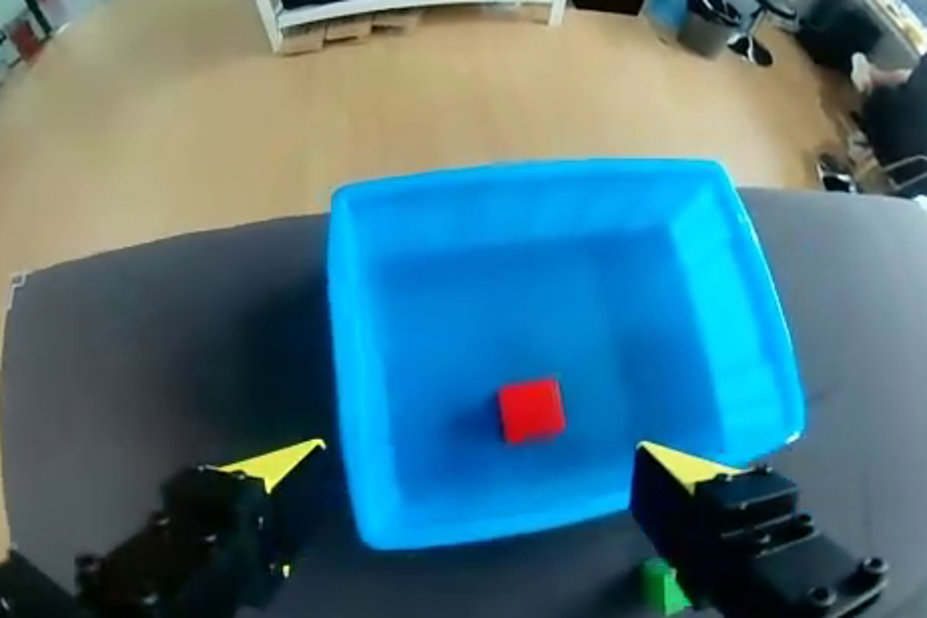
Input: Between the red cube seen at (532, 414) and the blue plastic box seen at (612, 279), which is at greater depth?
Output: blue plastic box
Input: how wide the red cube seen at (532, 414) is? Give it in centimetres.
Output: 2.9
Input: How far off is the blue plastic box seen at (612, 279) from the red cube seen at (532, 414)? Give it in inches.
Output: 4.3
